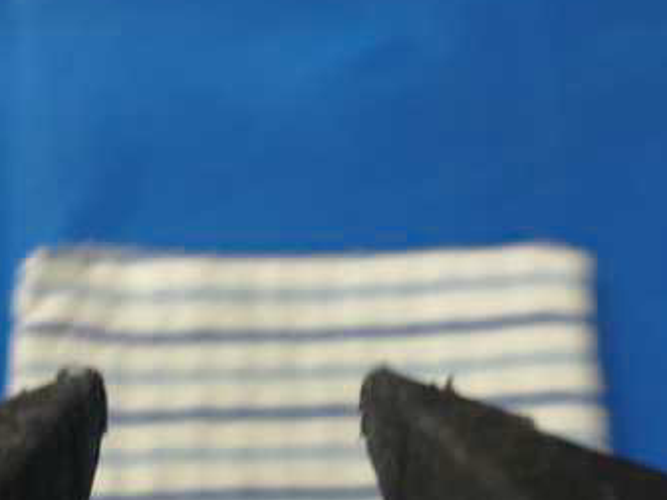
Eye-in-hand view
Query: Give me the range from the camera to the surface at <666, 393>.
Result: 40.7 cm
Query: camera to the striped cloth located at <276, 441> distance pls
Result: 38.4 cm
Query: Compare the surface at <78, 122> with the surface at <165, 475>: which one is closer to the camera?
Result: the surface at <165, 475>
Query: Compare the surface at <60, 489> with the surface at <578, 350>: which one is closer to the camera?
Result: the surface at <60, 489>
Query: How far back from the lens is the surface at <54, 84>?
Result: 46.3 cm
